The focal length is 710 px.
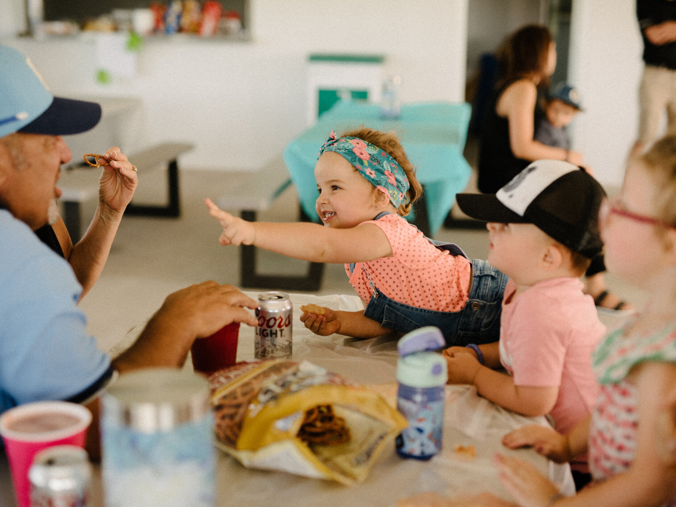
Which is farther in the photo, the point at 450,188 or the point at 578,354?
the point at 450,188

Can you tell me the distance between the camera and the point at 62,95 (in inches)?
261

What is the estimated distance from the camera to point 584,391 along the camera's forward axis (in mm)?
1291

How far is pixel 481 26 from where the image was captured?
9.64 metres

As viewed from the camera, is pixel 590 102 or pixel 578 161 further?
pixel 590 102

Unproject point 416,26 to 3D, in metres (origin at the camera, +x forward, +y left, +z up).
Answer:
(6.60, -0.74, 2.12)

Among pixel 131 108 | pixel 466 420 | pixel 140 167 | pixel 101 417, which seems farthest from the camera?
pixel 131 108

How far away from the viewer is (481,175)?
3.91 metres

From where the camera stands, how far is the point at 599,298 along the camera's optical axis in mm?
3447

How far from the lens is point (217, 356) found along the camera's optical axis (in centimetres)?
128

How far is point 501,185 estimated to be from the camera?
3.77m

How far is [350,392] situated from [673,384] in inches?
16.6

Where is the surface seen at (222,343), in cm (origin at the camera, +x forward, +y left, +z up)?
(127, 21, -16)

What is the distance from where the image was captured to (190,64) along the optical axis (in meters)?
6.89

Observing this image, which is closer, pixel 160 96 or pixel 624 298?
pixel 624 298

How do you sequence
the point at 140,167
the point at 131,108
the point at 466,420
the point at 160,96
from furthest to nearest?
1. the point at 160,96
2. the point at 131,108
3. the point at 140,167
4. the point at 466,420

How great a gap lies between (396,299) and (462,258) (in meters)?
0.23

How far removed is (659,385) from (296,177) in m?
2.79

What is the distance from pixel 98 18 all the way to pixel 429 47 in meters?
3.20

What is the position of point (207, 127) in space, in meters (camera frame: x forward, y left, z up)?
(7.06, 1.31, 1.25)

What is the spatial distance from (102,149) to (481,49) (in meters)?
6.07

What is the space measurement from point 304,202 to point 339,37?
3.52 metres

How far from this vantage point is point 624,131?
6.35 meters
